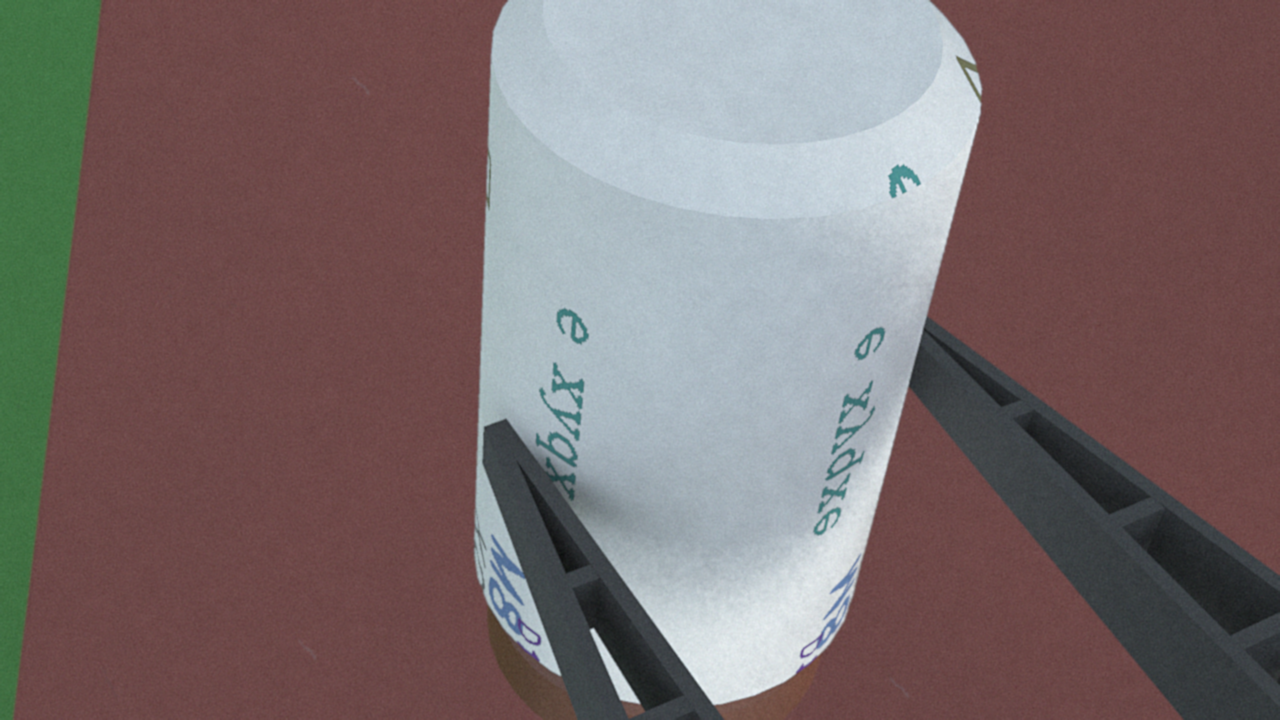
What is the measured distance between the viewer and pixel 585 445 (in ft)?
0.80

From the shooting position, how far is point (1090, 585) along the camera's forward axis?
0.25m

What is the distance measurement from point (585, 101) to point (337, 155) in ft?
1.22

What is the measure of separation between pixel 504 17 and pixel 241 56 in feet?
1.21

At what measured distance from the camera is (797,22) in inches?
9.00

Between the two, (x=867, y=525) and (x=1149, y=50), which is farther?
(x=1149, y=50)

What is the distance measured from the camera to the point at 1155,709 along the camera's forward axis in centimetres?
54.2

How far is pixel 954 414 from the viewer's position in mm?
269

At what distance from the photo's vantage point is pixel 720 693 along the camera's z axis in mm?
276

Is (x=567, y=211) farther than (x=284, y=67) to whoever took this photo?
No

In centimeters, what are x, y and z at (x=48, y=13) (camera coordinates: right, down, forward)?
(-42.8, -25.1, 134.0)

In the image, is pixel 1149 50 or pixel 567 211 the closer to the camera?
pixel 567 211

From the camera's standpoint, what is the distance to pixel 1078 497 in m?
0.25

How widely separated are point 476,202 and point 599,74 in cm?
35.8

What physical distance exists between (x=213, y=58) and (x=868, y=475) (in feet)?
1.24

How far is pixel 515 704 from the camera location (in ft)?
1.78

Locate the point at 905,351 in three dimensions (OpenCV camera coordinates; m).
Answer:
(0.035, -0.001, 0.244)
